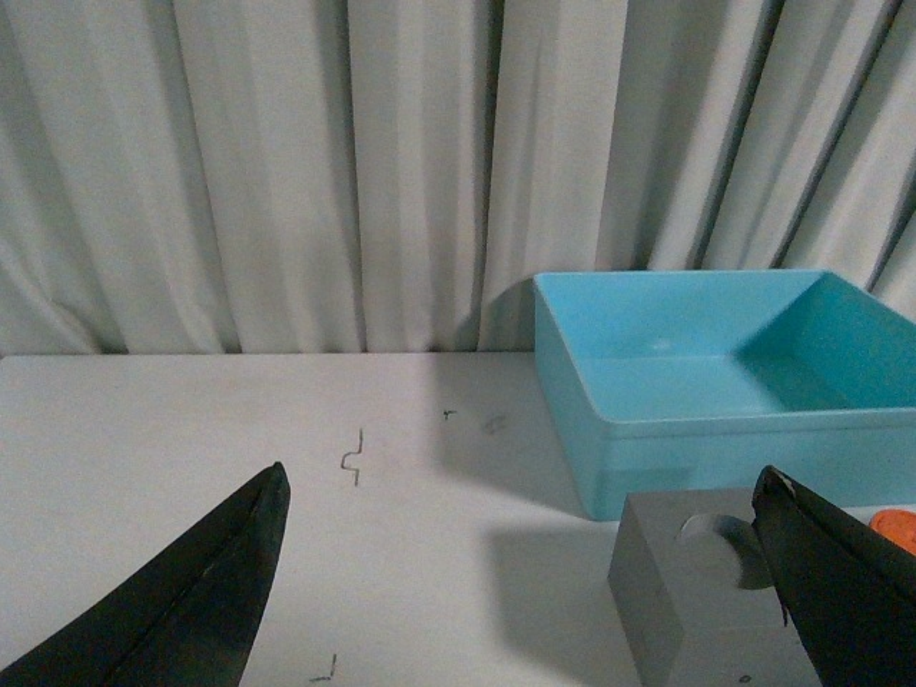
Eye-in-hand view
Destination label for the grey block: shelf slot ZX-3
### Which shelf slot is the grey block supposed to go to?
Shelf slot ZX-3

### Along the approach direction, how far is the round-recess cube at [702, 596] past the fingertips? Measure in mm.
around 105 mm

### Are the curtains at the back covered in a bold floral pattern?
No, they are plain and pale.

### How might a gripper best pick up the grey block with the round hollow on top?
Grip it gently by two opposite flat sides and keep it level while lifting.

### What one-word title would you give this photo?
Tabletop

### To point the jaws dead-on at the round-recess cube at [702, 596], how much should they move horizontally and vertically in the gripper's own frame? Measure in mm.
right by 112 mm / down by 175 mm

